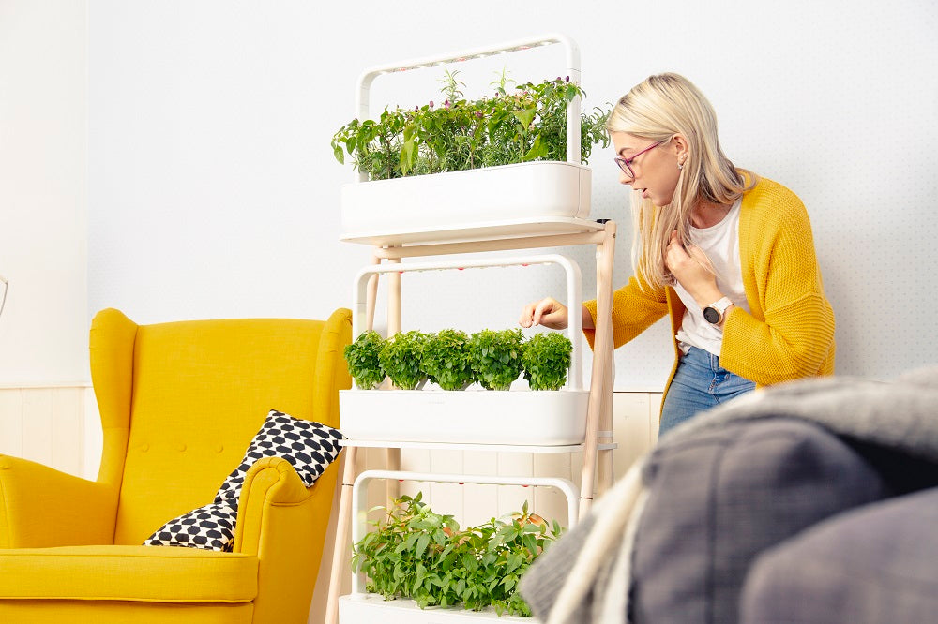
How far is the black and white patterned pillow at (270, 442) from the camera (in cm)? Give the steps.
Endpoints: (291, 414), (232, 507)
Real size: about 28.6 cm
Size in pixels = sqrt((291 - 232)^2 + (507 - 414)^2) = 110 px
Focal length: about 940 px
Depth = focal length * real size / size in pixels = 940 * 28.6 / 110 = 244.4 cm
